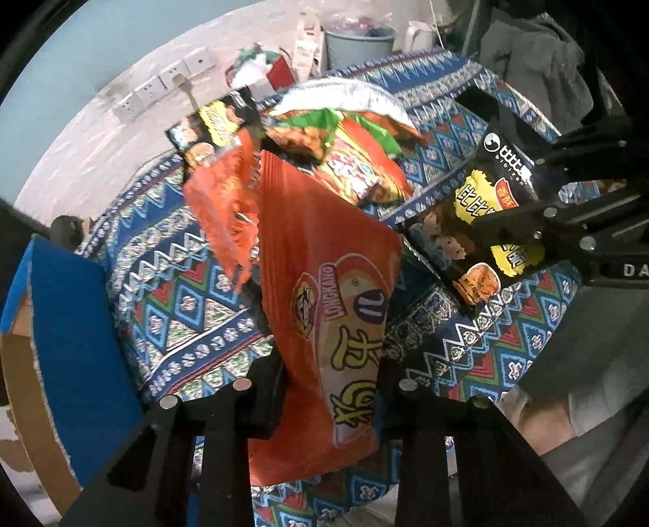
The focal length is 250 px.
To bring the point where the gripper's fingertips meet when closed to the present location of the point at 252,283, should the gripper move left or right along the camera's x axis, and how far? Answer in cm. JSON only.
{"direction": "left", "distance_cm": 4.4}

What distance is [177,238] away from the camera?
0.676 feet

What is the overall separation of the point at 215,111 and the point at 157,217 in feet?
0.421

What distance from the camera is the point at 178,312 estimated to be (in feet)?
0.593

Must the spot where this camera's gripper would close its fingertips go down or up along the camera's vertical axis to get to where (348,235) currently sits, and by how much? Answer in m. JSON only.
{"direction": "up", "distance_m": 0.049}

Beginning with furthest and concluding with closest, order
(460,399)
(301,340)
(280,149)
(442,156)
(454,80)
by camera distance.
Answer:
(454,80)
(442,156)
(280,149)
(460,399)
(301,340)

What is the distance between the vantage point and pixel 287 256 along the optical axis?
9.2cm

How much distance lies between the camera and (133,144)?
0.558m

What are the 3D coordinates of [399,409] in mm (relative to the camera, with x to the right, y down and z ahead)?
(26, 45, 71)

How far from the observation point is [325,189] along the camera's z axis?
98mm

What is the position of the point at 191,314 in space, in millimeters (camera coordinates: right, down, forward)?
(-108, 34, 182)

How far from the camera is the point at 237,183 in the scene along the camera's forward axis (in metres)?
0.147

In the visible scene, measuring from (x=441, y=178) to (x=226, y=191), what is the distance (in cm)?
21.1

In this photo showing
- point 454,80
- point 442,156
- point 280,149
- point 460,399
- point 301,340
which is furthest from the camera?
point 454,80

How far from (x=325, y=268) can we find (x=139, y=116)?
846 mm

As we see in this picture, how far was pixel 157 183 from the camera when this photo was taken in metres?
0.220

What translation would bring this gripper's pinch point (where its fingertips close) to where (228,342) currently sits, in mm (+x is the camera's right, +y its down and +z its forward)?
(-73, 19, 48)

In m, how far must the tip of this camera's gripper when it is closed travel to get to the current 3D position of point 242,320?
0.084

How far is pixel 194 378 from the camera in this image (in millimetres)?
162

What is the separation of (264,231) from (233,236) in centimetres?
6.7

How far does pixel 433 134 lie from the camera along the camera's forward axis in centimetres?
24.4

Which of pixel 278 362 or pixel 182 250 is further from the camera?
pixel 182 250

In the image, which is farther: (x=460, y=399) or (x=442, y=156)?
(x=442, y=156)

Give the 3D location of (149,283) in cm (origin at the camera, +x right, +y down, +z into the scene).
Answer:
(-15.6, 1.0, 18.6)

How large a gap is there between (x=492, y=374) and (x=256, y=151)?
246 millimetres

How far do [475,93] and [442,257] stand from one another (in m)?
0.310
